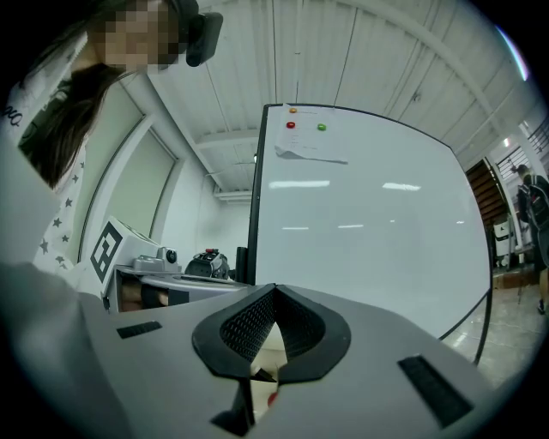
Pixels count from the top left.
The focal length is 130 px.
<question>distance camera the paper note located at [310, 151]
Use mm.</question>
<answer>It's roughly 321 mm from the lens.</answer>
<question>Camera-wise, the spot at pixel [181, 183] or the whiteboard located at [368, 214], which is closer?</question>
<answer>It's the whiteboard located at [368, 214].</answer>
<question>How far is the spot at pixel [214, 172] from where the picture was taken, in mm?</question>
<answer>Its depth is about 2293 mm.</answer>
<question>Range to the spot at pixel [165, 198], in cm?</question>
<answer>Around 158 cm.</answer>
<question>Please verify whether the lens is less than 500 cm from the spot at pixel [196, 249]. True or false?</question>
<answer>true</answer>
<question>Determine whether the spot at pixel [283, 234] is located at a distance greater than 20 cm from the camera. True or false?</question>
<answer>true</answer>
